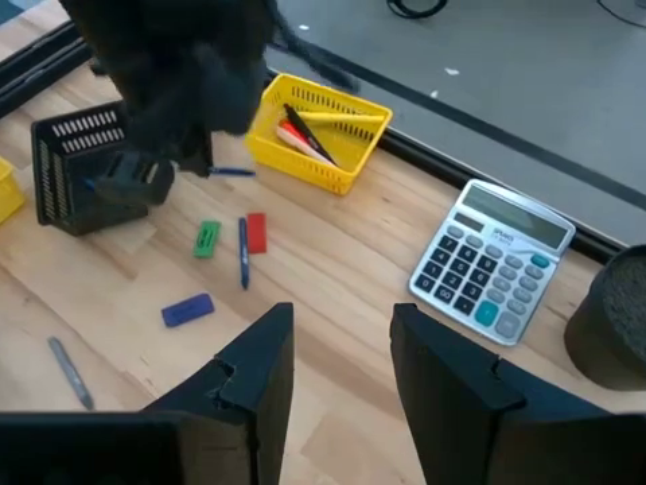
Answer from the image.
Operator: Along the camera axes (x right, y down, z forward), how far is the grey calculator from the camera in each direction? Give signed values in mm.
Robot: (189, 15, 446)
